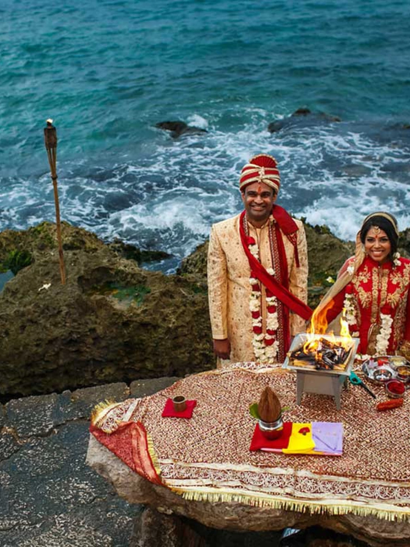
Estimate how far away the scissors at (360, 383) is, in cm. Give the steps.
Edges: (349, 374), (376, 398)
True size parallel to the image plane: about 22.7 cm
Apparent size = sqrt((376 - 349)^2 + (398 - 374)^2) = 36 px
Focal length: about 620 px
Depth = focal length * true size / apparent size = 620 * 22.7 / 36 = 390.9 cm
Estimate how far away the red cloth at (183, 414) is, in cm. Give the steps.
Edges: (163, 407), (194, 409)
True size parallel to the image plane: about 18.2 cm
Apparent size = sqrt((194 - 163)^2 + (409 - 407)^2) = 31 px
Depth = focal length * true size / apparent size = 620 * 18.2 / 31 = 364.0 cm
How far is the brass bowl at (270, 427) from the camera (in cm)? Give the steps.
Edges: (257, 426), (283, 426)
True size parallel to the image plane: about 14.1 cm
Apparent size = 283 - 257 = 26 px
Depth = focal length * true size / apparent size = 620 * 14.1 / 26 = 336.2 cm
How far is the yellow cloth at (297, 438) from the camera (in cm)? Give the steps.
Edges: (282, 449), (313, 449)
True size parallel to the image plane: about 16.8 cm
Apparent size = 313 - 282 = 31 px
Depth = focal length * true size / apparent size = 620 * 16.8 / 31 = 336.0 cm
